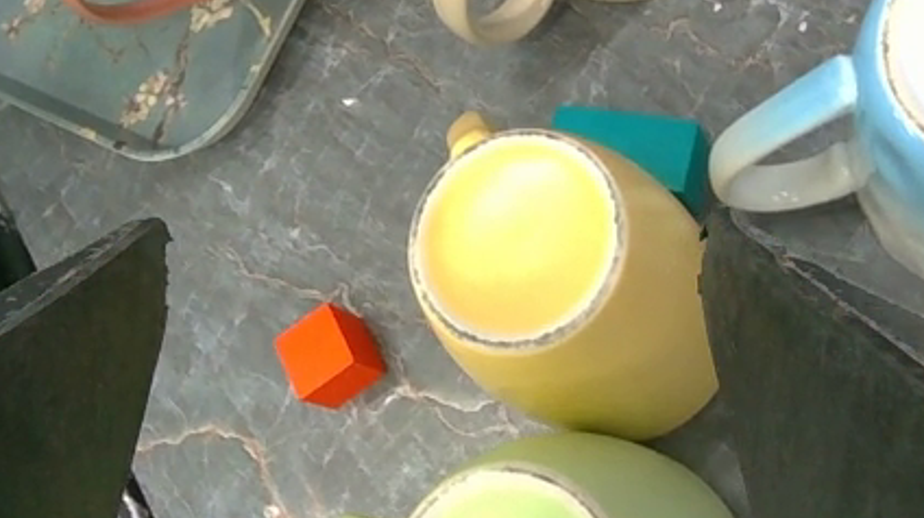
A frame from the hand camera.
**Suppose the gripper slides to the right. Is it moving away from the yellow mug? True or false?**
False.

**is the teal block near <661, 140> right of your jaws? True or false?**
True.

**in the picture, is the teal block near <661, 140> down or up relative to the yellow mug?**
Up.

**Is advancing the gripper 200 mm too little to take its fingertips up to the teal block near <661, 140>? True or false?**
False.

